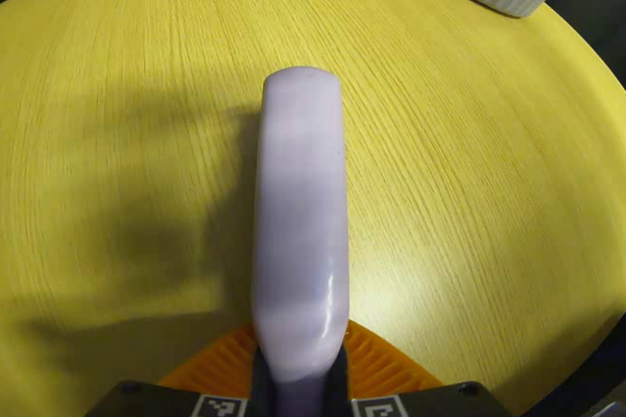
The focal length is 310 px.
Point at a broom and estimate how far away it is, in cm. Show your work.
Position in the image: (301, 214)
Edge pixels: (252, 294), (349, 294)
Size in pixels = 349 - 252 = 97 px
True size ≈ 3.1 cm
Depth = focal length × true size / size in pixels = 310 × 3.1 / 97 = 9.9 cm
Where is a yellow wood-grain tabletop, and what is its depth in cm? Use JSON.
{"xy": [94, 149], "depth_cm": 15.3}
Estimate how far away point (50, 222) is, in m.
0.14
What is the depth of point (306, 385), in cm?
8.1
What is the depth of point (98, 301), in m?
0.13
